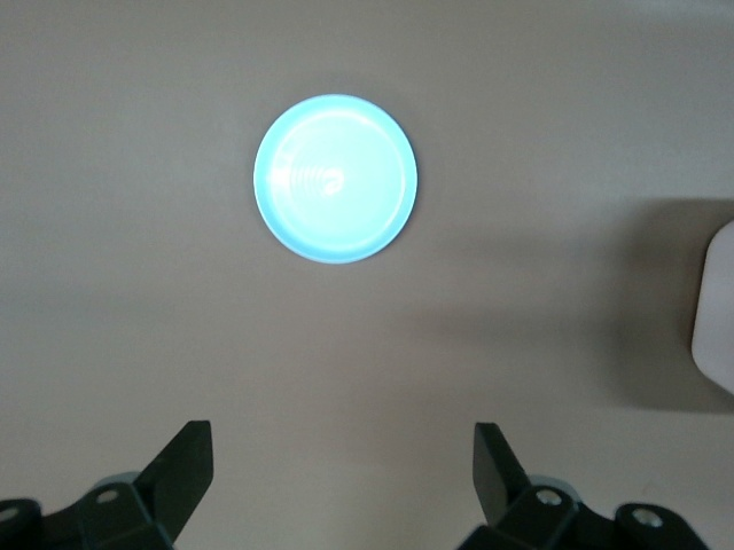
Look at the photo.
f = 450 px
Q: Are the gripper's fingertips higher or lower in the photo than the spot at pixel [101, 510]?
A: Higher.
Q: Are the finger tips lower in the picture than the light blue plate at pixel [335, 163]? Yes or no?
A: Yes.
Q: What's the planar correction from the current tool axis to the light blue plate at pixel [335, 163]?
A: Left: 31 mm, up: 165 mm.
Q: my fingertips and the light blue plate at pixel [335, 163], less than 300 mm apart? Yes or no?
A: No.
